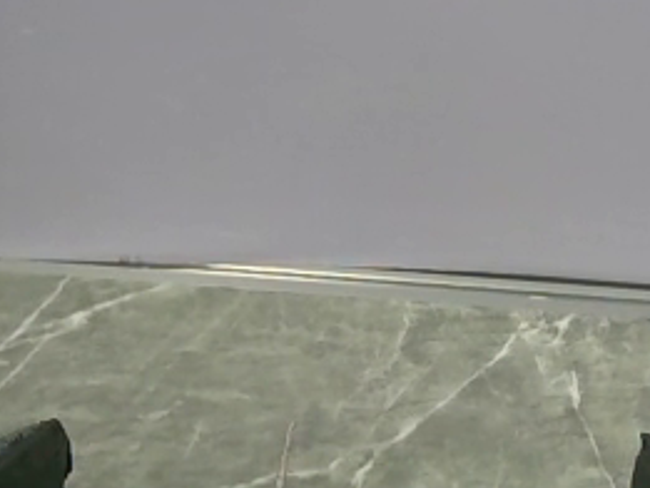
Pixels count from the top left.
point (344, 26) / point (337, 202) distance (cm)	12.1
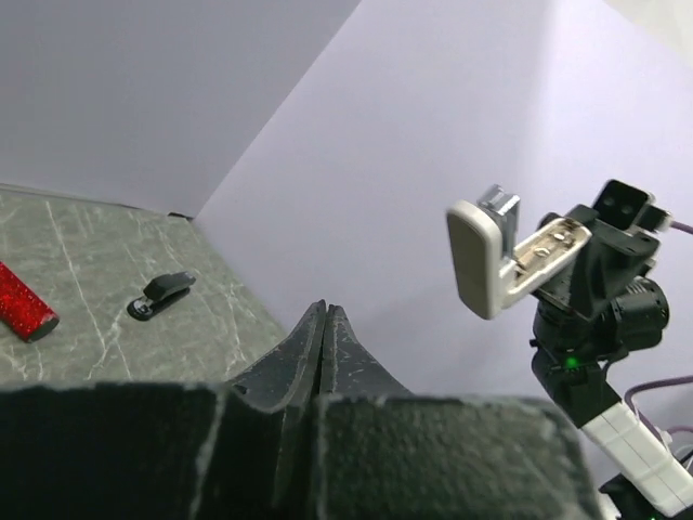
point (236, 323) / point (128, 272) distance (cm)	20.8
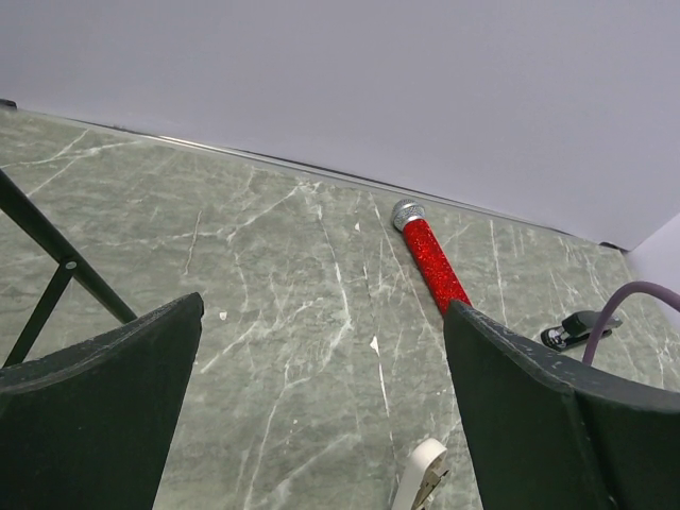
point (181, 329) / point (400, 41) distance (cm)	53.8
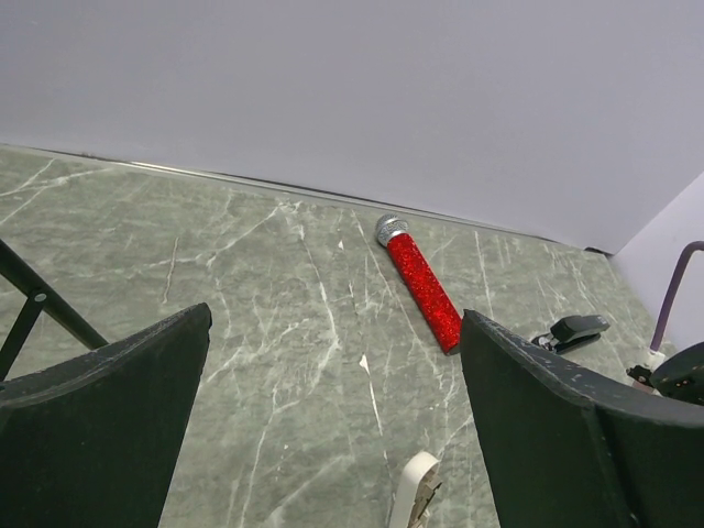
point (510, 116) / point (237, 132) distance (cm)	41.6
